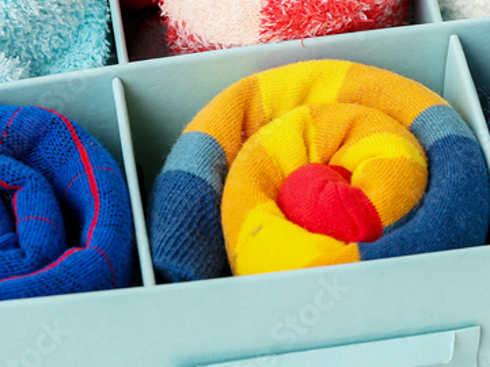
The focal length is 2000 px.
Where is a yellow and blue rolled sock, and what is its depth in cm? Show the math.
Pixel: (318, 174)
Edges: (152, 199), (481, 152)
Span in the image = √((481 − 152)² + (199 − 152)²) = 332 px
True span ≈ 8.2 cm
Distance = focal length × true span ÷ span in the image = 2000 × 8.2 ÷ 332 = 49.4 cm
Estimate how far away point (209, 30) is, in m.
0.537
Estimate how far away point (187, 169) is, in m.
0.495
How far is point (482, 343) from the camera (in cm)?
48.1
